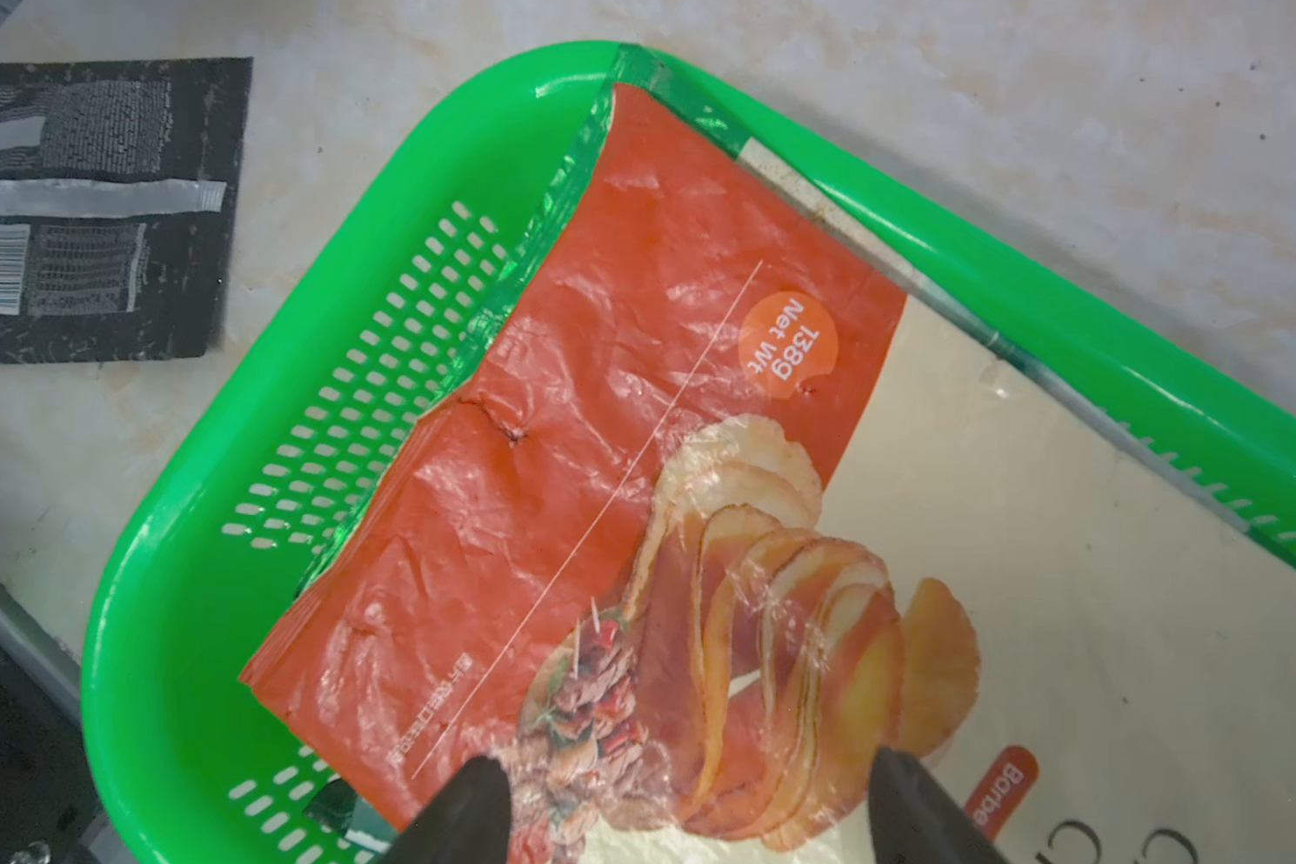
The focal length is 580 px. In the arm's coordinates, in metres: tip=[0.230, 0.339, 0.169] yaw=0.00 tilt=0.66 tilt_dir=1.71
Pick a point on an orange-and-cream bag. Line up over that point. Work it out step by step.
Orange-and-cream bag: pixel (591, 418)
Where the gripper would land: (716, 689)
Offset right in the picture ≈ -0.035 m
Offset up in the picture ≈ 0.065 m
Picture right, in the arm's axes = (cos(yaw), sin(yaw)) = (cos(0.00), sin(0.00)) = (1.000, 0.000)
Picture up, in the arm's axes = (-sin(yaw), cos(yaw)) = (0.000, 1.000)
Move = offset right × picture right + offset up × picture up = -0.035 × (1.000, 0.000) + 0.065 × (0.000, 1.000) = (-0.035, 0.065) m
Target = tip + move = (0.230, 0.339) + (-0.035, 0.065) = (0.195, 0.404) m
Length of the move = √((-0.035)² + 0.065²) = 0.074 m
Lined up before moving (within 0.02 m)? 0.074 ≥ 0.02, so no
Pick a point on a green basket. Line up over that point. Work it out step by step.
Green basket: pixel (166, 599)
Where the gripper would land: (716, 689)
Offset right in the picture ≈ -0.164 m
Offset up in the picture ≈ 0.017 m
Picture right, in the arm's axes = (cos(yaw), sin(yaw)) = (cos(0.00), sin(0.00)) = (1.000, 0.000)
Picture up, in the arm's axes = (-sin(yaw), cos(yaw)) = (0.000, 1.000)
Move = offset right × picture right + offset up × picture up = -0.164 × (1.000, 0.000) + 0.017 × (0.000, 1.000) = (-0.164, 0.017) m
Target = tip + move = (0.230, 0.339) + (-0.164, 0.017) = (0.066, 0.356) m
Length of the move = √((-0.164)² + 0.017²) = 0.165 m
Lined up before moving (within 0.02 m)? 0.165 ≥ 0.02, so no
